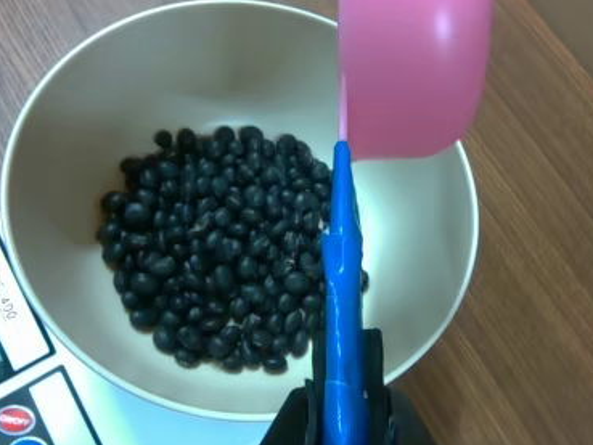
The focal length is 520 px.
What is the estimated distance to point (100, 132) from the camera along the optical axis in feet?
0.732

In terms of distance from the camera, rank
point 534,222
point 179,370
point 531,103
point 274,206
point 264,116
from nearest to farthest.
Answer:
point 179,370, point 274,206, point 264,116, point 534,222, point 531,103

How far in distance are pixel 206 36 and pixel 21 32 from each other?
0.517 feet

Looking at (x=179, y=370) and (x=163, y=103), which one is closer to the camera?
(x=179, y=370)

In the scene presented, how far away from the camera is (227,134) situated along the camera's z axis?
262 millimetres

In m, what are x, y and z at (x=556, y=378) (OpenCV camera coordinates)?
(0.150, 0.090, 0.284)

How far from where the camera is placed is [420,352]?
17.2 centimetres

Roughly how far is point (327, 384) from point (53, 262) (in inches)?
5.50

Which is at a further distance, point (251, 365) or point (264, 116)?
point (264, 116)

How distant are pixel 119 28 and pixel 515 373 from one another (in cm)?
26.0

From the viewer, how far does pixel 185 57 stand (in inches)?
9.07

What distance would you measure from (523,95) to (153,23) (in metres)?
0.275

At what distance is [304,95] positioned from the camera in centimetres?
25.4

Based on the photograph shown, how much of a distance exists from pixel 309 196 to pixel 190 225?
0.057m

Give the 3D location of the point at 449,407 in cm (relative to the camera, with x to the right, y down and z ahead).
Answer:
(8.2, 9.8, 26.9)

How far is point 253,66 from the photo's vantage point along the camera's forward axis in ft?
0.798

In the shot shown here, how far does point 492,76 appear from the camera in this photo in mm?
373

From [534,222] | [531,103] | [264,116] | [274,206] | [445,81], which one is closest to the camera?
[445,81]

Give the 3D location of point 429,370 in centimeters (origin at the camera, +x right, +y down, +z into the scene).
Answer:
(7.3, 8.0, 27.6)

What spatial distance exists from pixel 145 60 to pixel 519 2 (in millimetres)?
332

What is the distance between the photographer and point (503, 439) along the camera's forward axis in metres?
0.267

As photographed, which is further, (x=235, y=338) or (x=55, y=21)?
(x=55, y=21)

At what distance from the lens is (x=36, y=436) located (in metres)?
0.220
